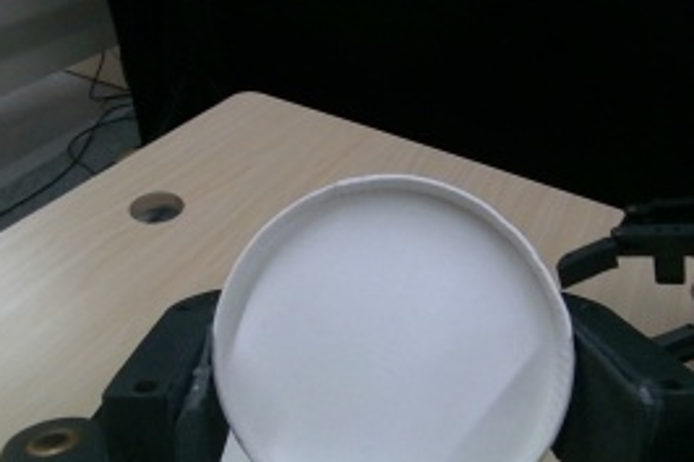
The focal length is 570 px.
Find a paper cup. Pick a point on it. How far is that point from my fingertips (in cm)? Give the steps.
Where the fingertips would meet: pixel (377, 333), depth ≈ 11.4 cm
Paper cup: pixel (395, 351), depth ≈ 8.4 cm
Ahead = object depth - fingertip depth = 8.4 - 11.4 = -3.0 cm
Right of the fingertips ≈ 0.0 cm
Down from the fingertips ≈ 0.1 cm
Straight-line distance = sqrt(ahead^2 + right^2 + down^2) = sqrt((-3.0)^2 + 0.0^2 + 0.1^2) = 3.0 cm
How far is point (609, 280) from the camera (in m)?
0.48
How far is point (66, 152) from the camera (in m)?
1.75
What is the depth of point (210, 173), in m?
0.56
